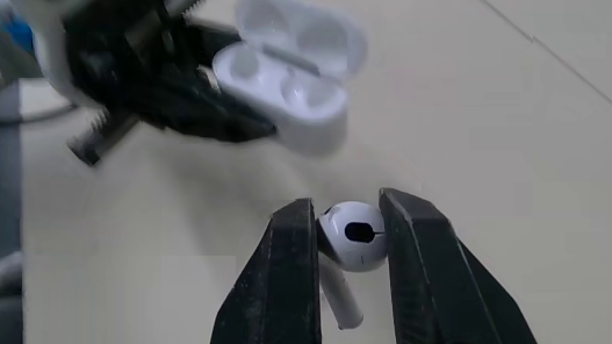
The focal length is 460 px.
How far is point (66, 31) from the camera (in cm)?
17.5
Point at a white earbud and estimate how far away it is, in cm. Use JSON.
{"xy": [352, 227], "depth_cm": 9.4}
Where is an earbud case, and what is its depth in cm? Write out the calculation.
Location: (301, 49)
Edge pixels: (218, 52), (345, 90)
Apparent span = sqrt((345 - 218)^2 + (90 - 52)^2) = 133 px
True span: about 5.2 cm
Depth = focal length * true span / apparent span = 460 * 5.2 / 133 = 18.0 cm
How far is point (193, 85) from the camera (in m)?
0.174
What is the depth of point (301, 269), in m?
0.071
